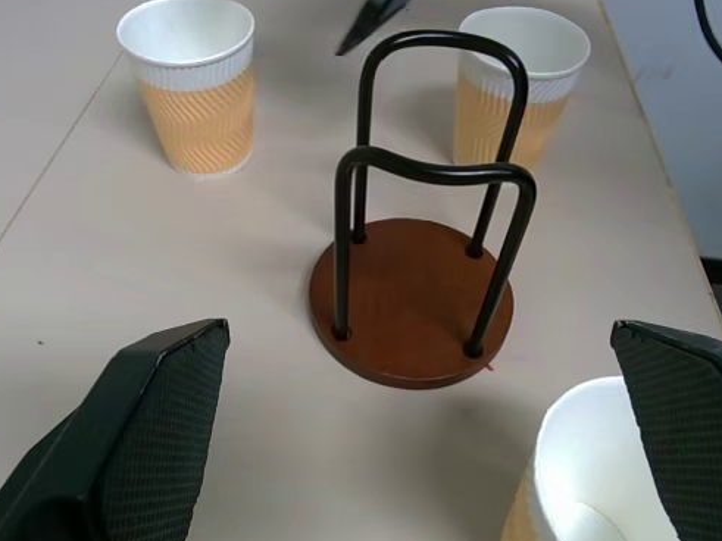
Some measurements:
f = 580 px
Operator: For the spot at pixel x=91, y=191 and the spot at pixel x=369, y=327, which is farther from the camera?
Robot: the spot at pixel x=91, y=191
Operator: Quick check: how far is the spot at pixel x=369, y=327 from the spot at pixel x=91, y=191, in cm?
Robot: 20 cm
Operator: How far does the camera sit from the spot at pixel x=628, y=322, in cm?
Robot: 10 cm
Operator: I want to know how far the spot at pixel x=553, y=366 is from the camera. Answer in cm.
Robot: 28 cm
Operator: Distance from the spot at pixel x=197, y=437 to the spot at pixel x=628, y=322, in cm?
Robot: 7 cm
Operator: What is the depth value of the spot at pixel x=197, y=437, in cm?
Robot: 9 cm
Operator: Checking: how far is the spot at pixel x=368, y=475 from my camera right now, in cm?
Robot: 24 cm
